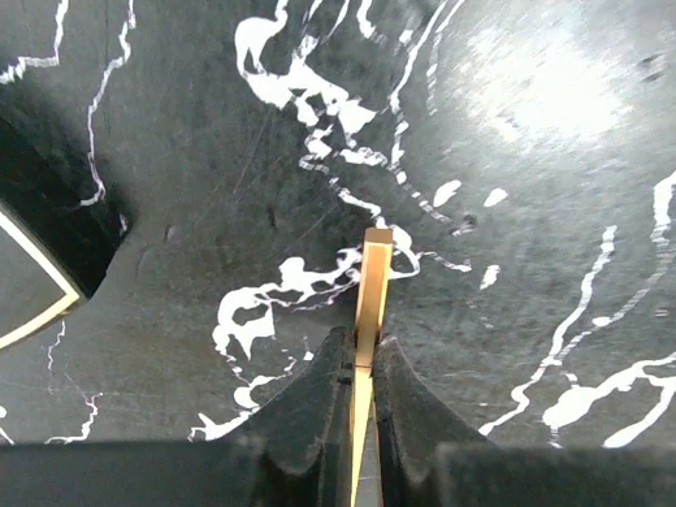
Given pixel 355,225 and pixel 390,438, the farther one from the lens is pixel 355,225.
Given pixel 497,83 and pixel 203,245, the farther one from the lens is pixel 203,245.
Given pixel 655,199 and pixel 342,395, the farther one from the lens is pixel 655,199.
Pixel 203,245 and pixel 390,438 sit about 8.1 cm from each other.
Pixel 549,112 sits 11.7 cm from the camera.
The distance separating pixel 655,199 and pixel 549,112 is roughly 3.7 cm.
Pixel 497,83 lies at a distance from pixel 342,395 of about 6.9 cm.
